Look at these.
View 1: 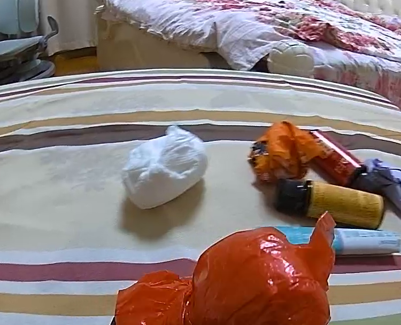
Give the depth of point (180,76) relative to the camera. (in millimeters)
400 mm
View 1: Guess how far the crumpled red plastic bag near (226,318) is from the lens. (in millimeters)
67 mm
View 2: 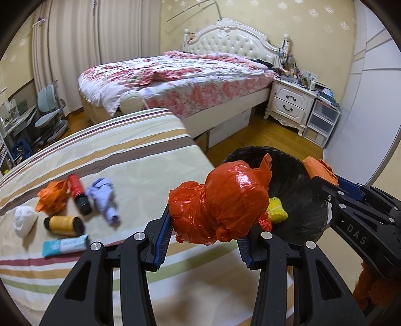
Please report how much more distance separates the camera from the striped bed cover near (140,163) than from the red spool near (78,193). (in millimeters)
74 mm
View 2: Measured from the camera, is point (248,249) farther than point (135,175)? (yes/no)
no
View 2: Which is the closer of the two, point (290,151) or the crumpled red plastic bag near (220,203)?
the crumpled red plastic bag near (220,203)
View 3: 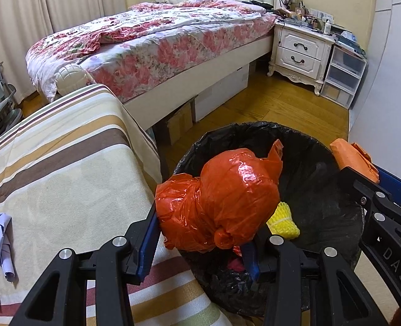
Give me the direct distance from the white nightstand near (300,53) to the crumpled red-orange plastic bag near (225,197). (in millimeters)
1726 mm
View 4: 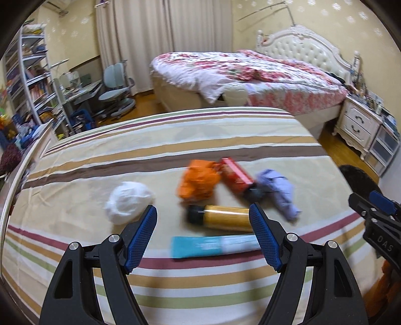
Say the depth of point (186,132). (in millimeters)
281 mm
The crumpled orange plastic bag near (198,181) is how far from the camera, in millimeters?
149 mm
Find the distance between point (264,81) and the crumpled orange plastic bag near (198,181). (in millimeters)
700 mm
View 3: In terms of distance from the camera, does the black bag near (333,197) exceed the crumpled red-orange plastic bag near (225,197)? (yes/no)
yes
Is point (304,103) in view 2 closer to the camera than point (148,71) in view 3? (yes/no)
no
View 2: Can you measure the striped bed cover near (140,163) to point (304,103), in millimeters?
1780 mm
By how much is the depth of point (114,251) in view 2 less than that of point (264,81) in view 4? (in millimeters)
547 mm
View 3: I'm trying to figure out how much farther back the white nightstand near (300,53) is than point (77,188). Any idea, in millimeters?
1104 mm
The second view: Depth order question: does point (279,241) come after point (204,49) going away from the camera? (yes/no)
no
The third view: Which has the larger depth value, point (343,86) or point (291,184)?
point (343,86)
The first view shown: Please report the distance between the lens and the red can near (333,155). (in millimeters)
234 mm
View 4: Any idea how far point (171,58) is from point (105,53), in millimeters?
1374 mm
